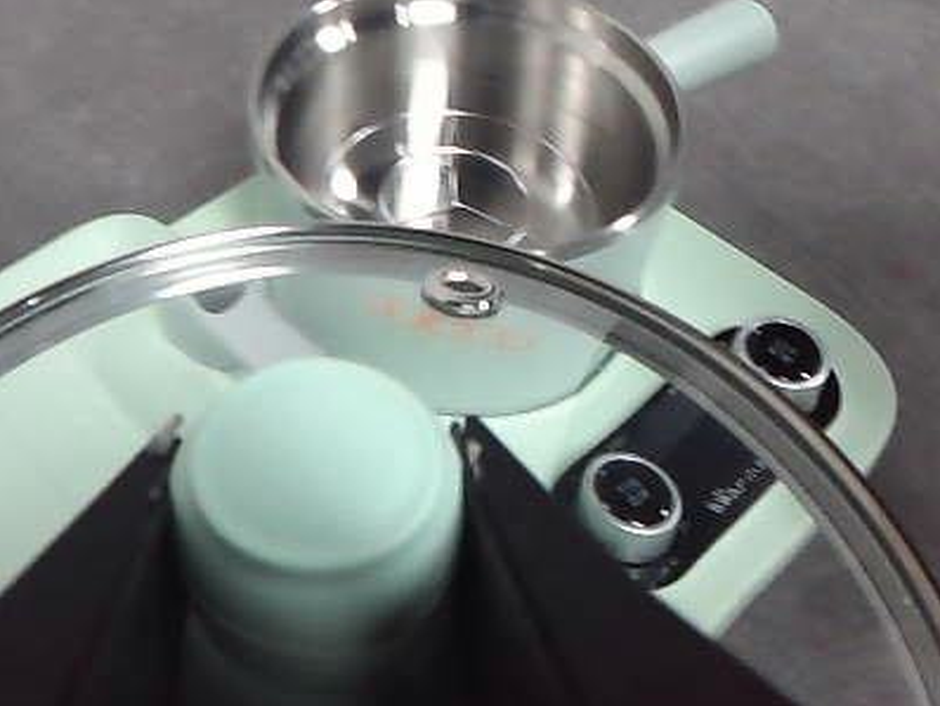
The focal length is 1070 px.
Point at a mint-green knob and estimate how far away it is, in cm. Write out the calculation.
Location: (317, 480)
Edges: (316, 360), (316, 657)
Size in pixels = 657 − 360 = 297 px
Real size ≈ 3.1 cm
Depth = focal length × real size ÷ size in pixels = 1070 × 3.1 ÷ 297 = 11.2 cm
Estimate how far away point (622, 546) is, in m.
0.345
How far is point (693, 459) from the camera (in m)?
0.377
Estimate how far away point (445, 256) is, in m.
0.189
